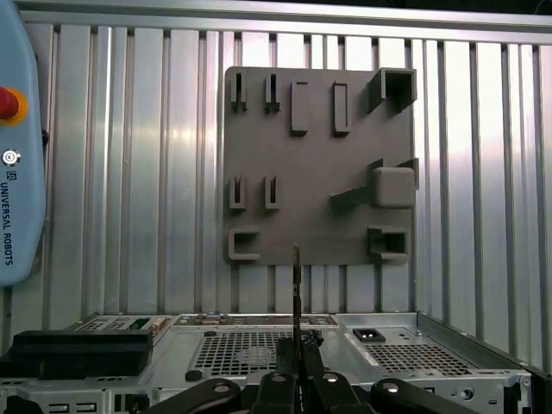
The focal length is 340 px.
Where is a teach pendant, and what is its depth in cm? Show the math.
Location: (16, 147)
Endpoints: (22, 23), (22, 280)
Size in the image = 280 - 23 = 257 px
Actual size ≈ 25.3 cm
Depth = focal length · actual size / size in the image = 340 · 25.3 / 257 = 33.5 cm
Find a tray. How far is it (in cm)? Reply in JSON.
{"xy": [319, 173], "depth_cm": 37.4}
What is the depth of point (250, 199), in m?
0.368
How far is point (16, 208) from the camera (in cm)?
32.2
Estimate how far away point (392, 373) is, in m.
0.215
